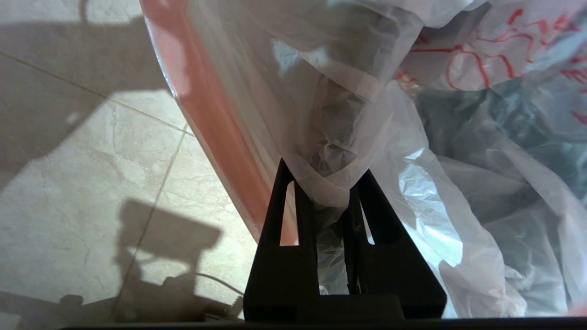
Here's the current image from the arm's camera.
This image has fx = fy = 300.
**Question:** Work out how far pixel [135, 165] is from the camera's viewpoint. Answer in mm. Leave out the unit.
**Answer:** 417

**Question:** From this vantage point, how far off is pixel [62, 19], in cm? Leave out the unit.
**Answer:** 32.9

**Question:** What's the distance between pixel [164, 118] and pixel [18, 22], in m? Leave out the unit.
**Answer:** 0.175

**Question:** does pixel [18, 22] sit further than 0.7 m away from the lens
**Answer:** no

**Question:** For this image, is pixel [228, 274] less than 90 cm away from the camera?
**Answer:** yes

